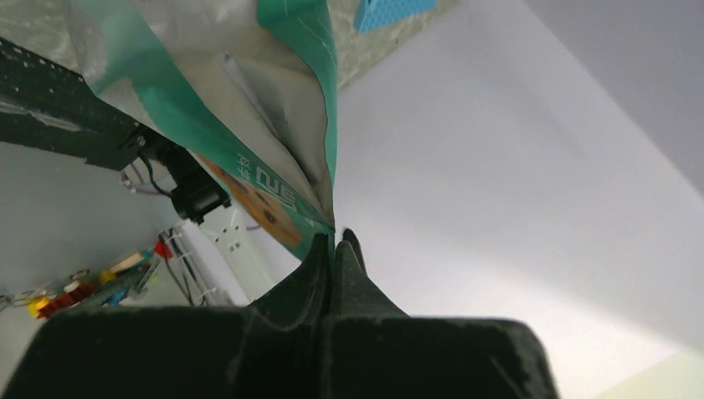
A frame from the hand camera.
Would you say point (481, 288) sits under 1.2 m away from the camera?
Yes
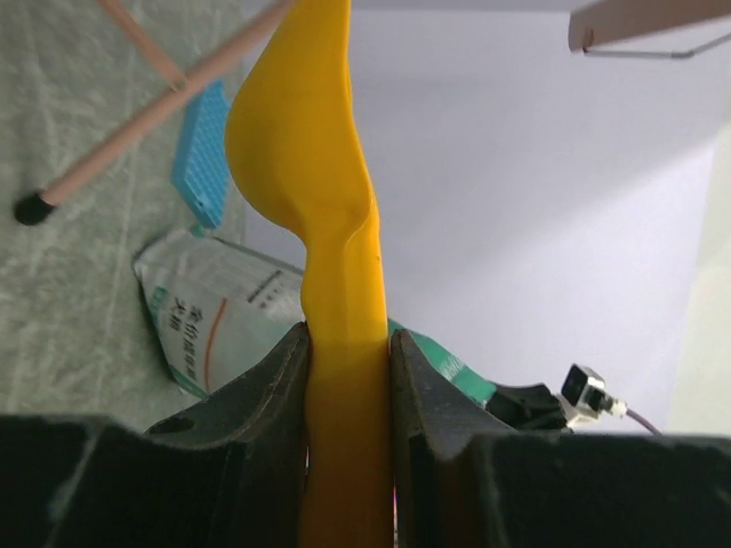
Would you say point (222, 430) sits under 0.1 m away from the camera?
Yes
